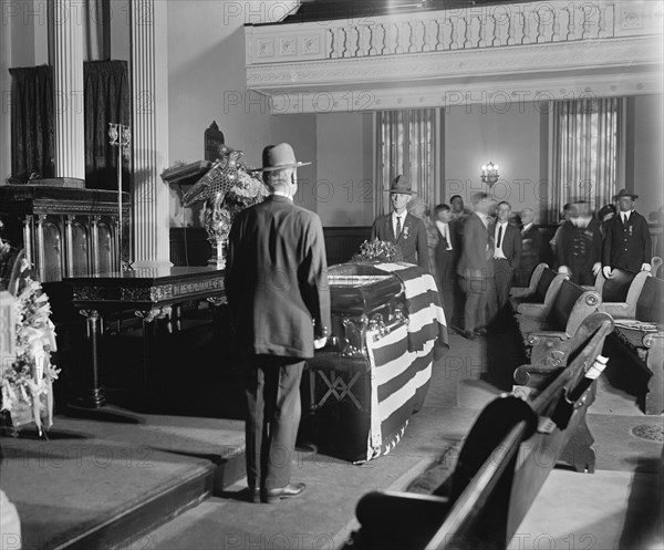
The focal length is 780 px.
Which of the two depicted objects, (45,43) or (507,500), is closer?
(507,500)

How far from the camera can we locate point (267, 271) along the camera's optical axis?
366cm

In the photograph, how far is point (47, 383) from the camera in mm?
4324

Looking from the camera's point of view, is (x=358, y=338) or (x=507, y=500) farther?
(x=358, y=338)

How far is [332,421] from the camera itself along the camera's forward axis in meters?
4.65

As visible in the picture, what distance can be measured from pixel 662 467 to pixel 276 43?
10.9 m

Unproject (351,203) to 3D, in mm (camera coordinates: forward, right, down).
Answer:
(17078, 427, -1585)

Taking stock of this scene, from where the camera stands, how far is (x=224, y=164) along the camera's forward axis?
23.5ft

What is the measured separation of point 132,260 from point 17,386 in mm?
5227

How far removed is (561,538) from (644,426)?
85.3 inches

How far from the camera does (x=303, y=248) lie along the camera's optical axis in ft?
11.9

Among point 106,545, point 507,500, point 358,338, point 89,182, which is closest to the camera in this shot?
point 507,500

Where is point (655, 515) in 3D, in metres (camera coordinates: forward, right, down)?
(3.64, 1.52, 1.13)

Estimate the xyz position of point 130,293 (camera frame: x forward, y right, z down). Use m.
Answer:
(5.12, -1.34, 0.12)

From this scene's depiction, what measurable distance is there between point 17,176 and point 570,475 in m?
10.2

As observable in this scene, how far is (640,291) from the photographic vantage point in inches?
285

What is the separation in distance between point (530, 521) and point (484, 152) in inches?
529

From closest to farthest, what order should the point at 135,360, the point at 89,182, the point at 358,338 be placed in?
the point at 358,338 → the point at 135,360 → the point at 89,182

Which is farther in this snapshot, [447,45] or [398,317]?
[447,45]

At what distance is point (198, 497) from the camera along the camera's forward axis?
3760 mm

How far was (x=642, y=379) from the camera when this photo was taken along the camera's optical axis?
670cm

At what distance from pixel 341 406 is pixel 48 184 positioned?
497 centimetres

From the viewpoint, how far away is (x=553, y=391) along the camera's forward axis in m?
2.66
